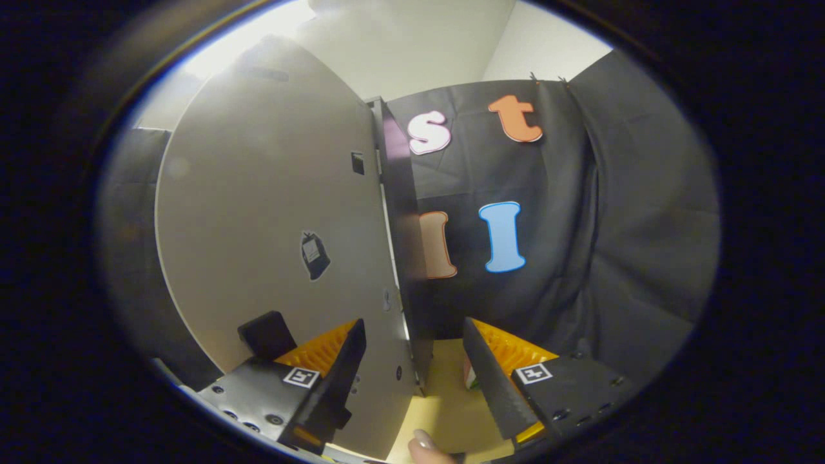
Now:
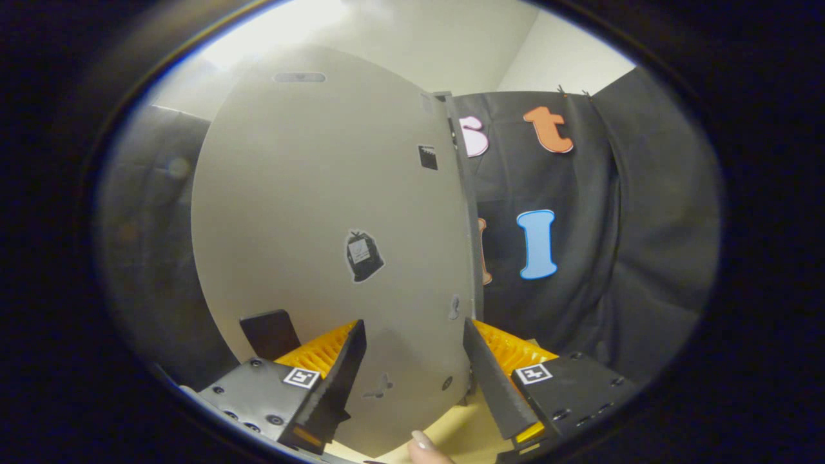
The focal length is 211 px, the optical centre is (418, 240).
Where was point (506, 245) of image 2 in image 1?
[470, 238]
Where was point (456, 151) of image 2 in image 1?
[377, 155]
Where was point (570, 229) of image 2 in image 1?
[538, 220]
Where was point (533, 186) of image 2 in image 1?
[498, 178]
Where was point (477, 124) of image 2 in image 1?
[440, 118]
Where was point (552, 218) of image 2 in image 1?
[518, 210]
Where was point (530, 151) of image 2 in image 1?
[494, 141]
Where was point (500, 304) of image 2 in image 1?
[465, 298]
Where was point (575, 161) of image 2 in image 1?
[544, 150]
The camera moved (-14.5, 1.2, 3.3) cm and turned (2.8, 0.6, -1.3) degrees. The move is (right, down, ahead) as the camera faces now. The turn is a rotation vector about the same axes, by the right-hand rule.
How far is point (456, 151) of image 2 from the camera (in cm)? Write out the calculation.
Match in image 1: (377, 155)
Lens distortion: too large to triangulate
Depth by eye ≈ 34.4 cm
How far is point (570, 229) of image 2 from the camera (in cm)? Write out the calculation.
Match in image 1: (538, 220)
Lens distortion: too large to triangulate
Depth by eye ≈ 65.0 cm
